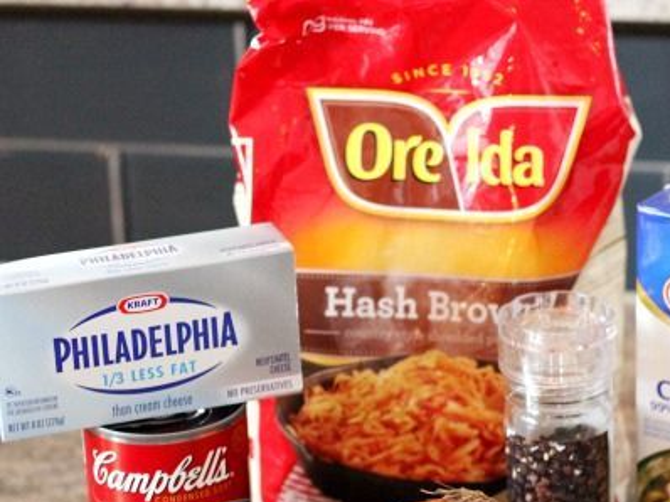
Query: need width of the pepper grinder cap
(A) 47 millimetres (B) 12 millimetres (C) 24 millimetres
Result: (A) 47 millimetres
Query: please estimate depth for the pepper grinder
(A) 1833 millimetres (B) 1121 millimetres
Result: (B) 1121 millimetres
